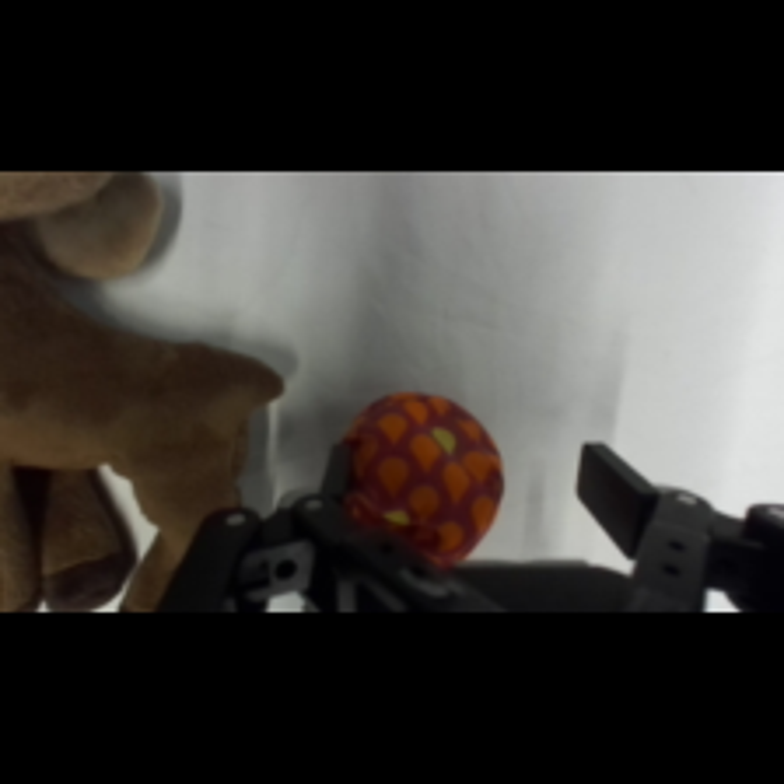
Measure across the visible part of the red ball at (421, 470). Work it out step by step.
Actual size ≈ 5.4 cm
Edges: (352, 433), (494, 510)
Size in the image = sqrt((494 - 352)^2 + (510 - 433)^2) = 162 px
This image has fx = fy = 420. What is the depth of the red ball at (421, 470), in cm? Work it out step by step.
Distance = focal length * actual size / size in the image = 420 * 5.4 / 162 = 14.0 cm
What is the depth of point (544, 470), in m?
0.196
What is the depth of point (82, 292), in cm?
16.4
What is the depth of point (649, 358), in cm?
19.7
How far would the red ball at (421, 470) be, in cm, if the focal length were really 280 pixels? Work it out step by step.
Distance = focal length * actual size / size in the image = 280 * 5.4 / 162 = 9.3 cm
